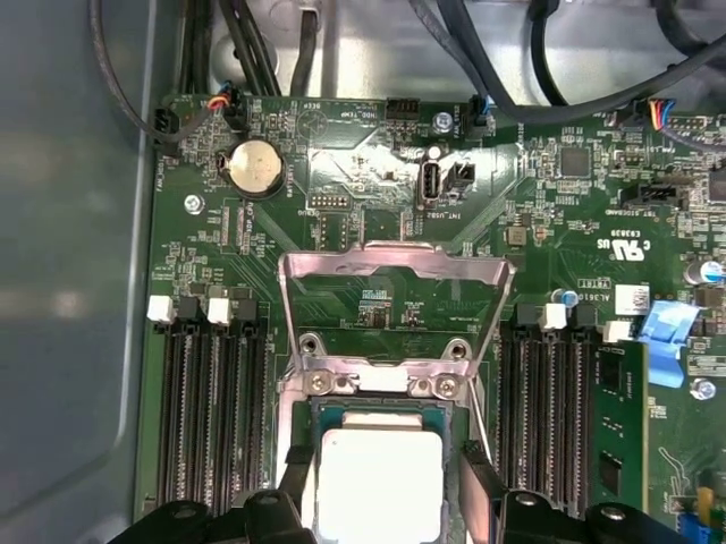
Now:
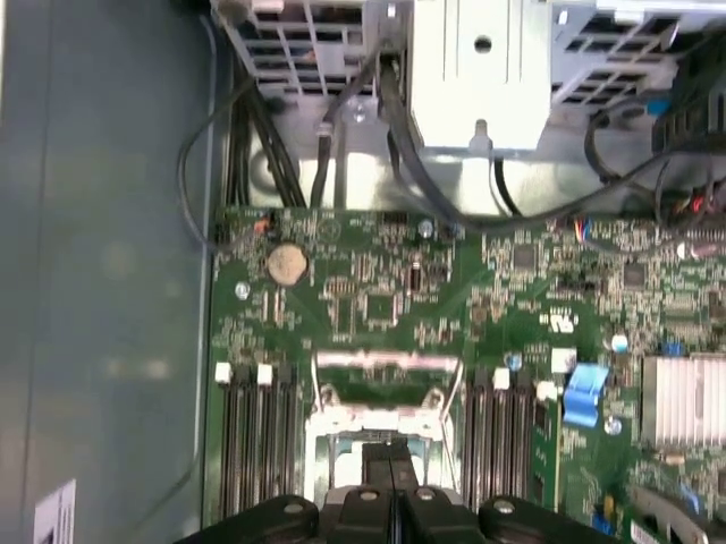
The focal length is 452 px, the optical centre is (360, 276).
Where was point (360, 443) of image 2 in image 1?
[354, 413]
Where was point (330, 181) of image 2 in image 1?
[316, 74]
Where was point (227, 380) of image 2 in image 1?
[167, 320]
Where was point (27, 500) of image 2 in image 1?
out of view
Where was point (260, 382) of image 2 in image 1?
[213, 321]
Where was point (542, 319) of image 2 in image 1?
[601, 243]
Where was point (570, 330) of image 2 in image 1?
[639, 258]
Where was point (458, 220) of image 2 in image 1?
[493, 85]
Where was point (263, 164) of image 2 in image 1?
[229, 51]
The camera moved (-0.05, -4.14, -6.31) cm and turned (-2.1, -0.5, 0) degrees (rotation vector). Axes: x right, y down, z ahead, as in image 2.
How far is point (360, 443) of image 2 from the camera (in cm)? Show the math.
Same point in image 1: (354, 413)
Lens distortion: small
Without the rotation = (354, 413) rotated by (2.1, 0.5, 0) degrees = (358, 395)
Disparity in y = 395 - 443 = -48 px
Pixels from centre = 395 - 276 = 119 px
Depth = (focal length × move down - pixels from centre × move ahead) / disparity = (452 × (-4.14) - 119 × (-6.31)) / (-48) = (-1871.28 - (-750.89)) / (-48) = -1120.39 / (-48) = 23.3 cm
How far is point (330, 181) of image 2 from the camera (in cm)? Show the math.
Same point in image 1: (316, 74)
Lens distortion: small
Without the rotation = (316, 74) rotated by (2.1, 0.5, 0) degrees = (319, 54)
Disparity in y = 54 - 181 = -127 px
Pixels from centre = 54 - 276 = -222 px
Depth = (focal length × move down - pixels from centre × move ahead) / disparity = (452 × (-4.14) - (-222) × (-6.31)) / (-127) = (-1871.28 - 1400.82) / (-127) = -3272.1 / (-127) = 25.8 cm
